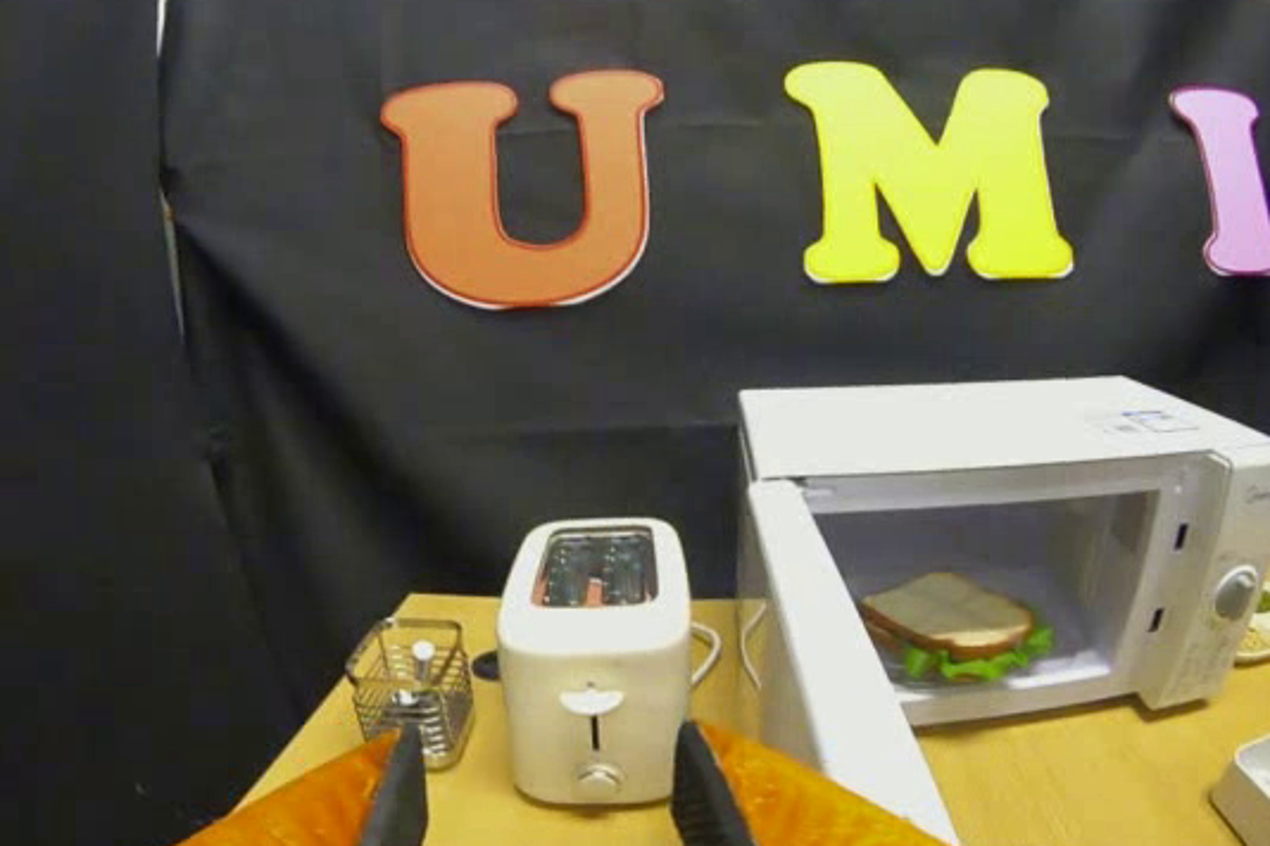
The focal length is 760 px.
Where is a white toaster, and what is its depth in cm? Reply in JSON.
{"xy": [598, 671], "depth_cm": 40.8}
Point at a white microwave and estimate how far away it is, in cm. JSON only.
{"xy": [1061, 488], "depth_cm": 39.7}
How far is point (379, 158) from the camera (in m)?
0.769
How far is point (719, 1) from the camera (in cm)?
74.0
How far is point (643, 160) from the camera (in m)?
0.774
